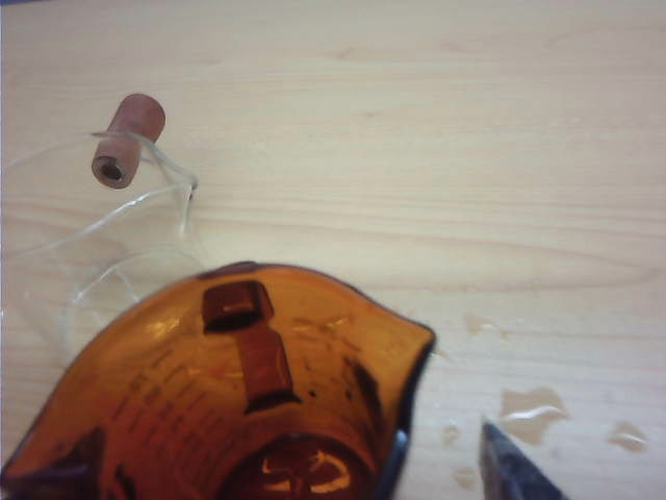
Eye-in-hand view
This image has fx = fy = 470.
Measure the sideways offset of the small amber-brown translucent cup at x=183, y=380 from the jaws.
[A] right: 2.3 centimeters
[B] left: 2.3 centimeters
[B]
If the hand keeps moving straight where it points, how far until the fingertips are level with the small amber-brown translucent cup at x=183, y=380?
0.6 centimeters
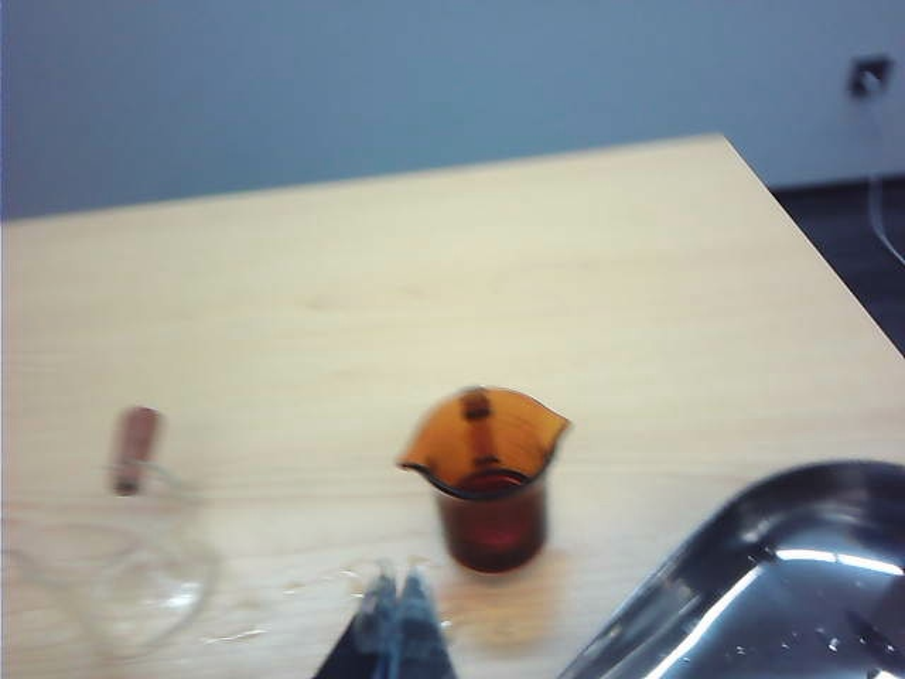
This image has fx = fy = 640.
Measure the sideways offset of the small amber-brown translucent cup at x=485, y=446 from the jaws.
right: 1.7 centimeters
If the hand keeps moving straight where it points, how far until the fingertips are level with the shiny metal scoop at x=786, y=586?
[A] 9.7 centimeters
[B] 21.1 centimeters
[A]
